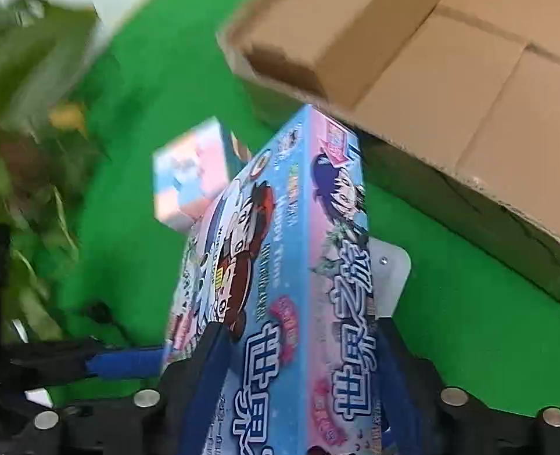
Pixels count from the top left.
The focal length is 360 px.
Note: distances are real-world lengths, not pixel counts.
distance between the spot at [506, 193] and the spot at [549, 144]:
6 cm
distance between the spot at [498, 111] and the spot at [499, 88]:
2 cm
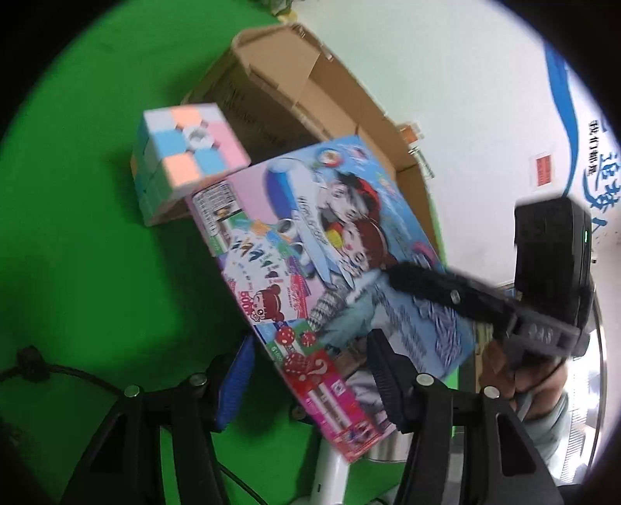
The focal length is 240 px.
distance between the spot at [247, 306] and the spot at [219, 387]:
5 cm
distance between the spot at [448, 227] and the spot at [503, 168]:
53 cm
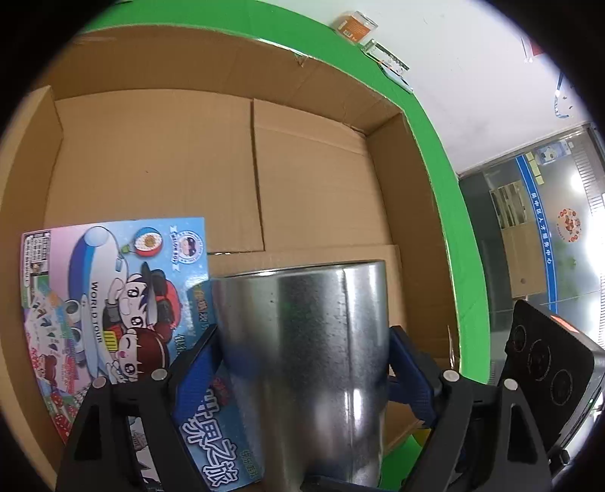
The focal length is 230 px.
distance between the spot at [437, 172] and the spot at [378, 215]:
42 cm
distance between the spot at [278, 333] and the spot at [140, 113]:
19 cm
